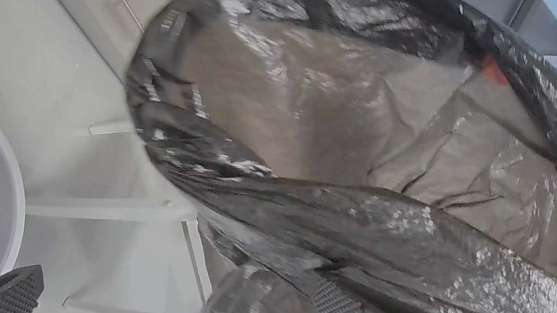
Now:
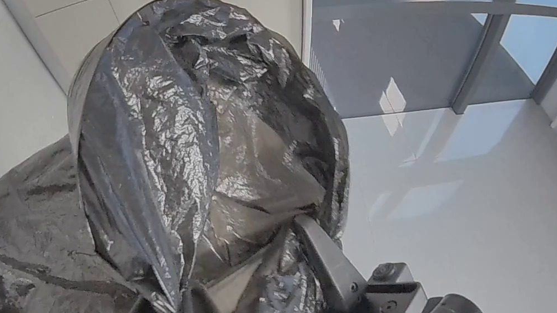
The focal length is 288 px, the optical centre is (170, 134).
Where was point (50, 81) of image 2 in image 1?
[70, 24]
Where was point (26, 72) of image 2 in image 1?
[43, 15]
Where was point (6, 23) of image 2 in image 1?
out of view
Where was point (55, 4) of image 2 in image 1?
out of view
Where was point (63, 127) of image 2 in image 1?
[88, 76]
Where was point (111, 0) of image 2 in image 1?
out of view
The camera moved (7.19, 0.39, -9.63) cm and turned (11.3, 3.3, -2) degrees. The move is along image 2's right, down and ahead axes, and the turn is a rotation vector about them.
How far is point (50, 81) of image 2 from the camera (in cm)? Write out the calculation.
Same point in image 1: (70, 24)
Lens distortion: too large to triangulate
Estimated depth ≈ 91.0 cm
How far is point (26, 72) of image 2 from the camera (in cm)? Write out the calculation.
Same point in image 1: (43, 15)
Lens distortion: too large to triangulate
Estimated depth ≈ 80.4 cm
